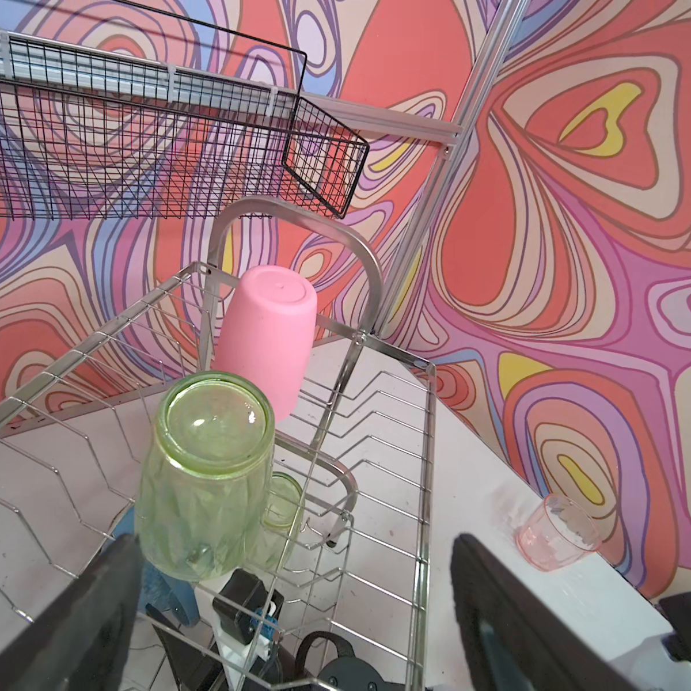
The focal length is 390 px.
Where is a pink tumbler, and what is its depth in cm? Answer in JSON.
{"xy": [262, 351], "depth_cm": 28.0}
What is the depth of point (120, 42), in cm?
41.7
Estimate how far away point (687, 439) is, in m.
0.57
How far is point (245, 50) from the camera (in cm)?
49.2
